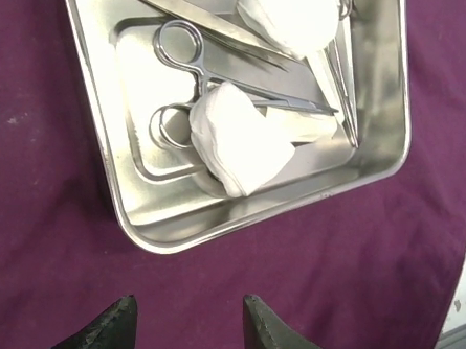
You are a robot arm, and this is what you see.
how far is the purple cloth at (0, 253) in front of gripper along the direction its pointing
Give it in inches. A rough figure will do. Reply in plain English.

2 in more.

Along the gripper's pointing direction, would the tray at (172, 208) lie beyond a 2.2 in advance? Answer yes or no.

yes

Relative to my gripper, is the purple cloth on the left or the right? Reply in plain English.

For the purple cloth, it's left.

